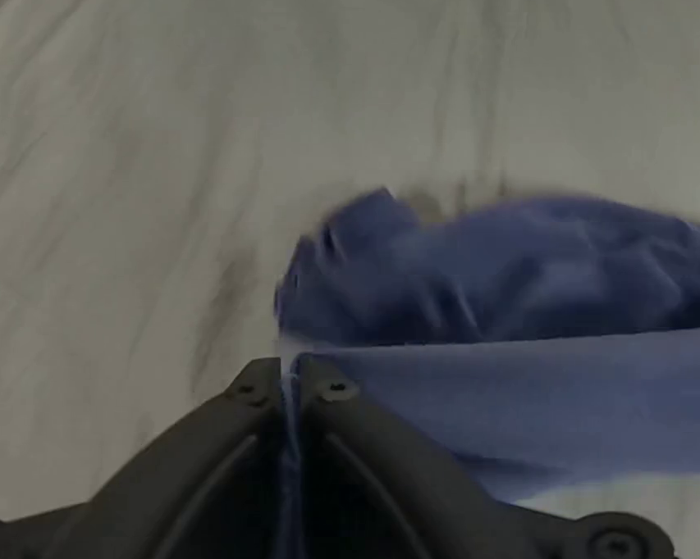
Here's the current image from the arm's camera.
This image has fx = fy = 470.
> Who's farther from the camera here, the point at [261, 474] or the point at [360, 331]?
I'd go with the point at [360, 331].
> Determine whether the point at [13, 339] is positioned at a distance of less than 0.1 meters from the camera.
no
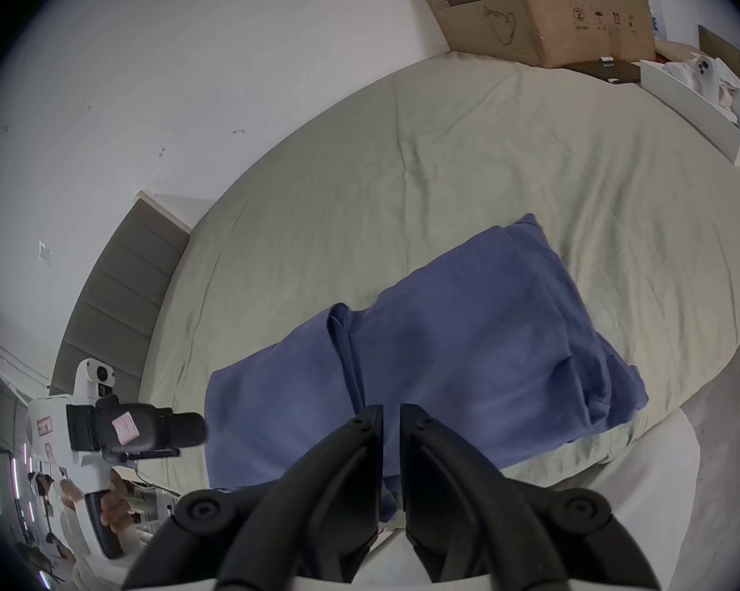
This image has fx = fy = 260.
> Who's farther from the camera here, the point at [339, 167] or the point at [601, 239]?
I'd go with the point at [339, 167].
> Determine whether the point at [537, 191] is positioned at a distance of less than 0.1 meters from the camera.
no
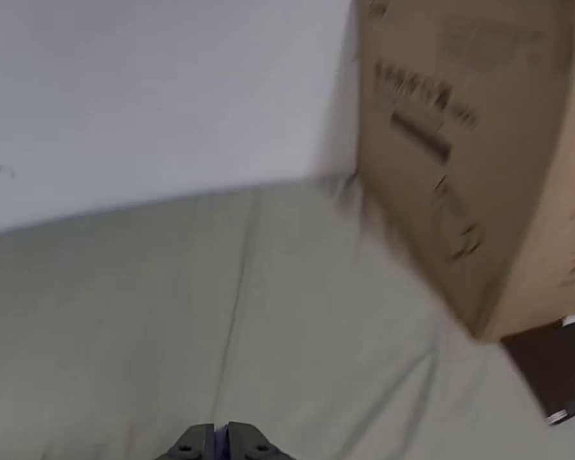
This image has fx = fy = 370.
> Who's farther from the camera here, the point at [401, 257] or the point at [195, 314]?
I'd go with the point at [401, 257].
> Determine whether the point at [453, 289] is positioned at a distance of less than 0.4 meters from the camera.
no
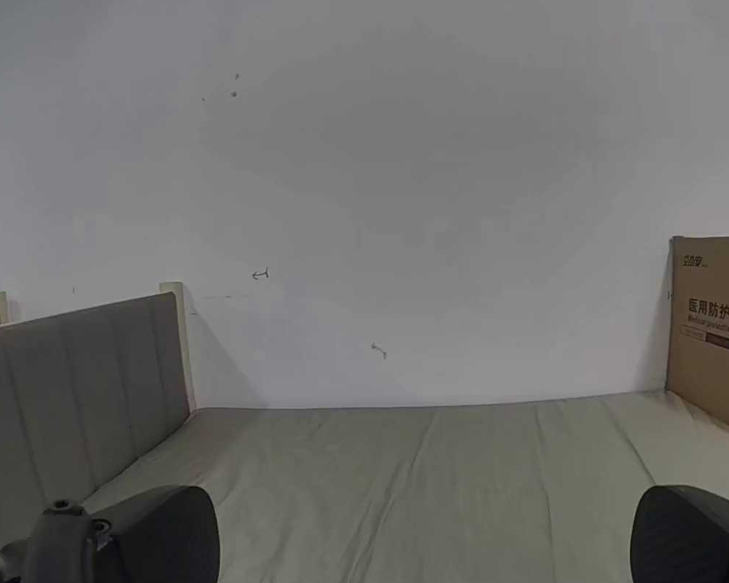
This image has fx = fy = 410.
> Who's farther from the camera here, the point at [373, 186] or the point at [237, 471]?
I'd go with the point at [373, 186].
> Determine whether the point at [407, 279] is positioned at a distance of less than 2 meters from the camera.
yes
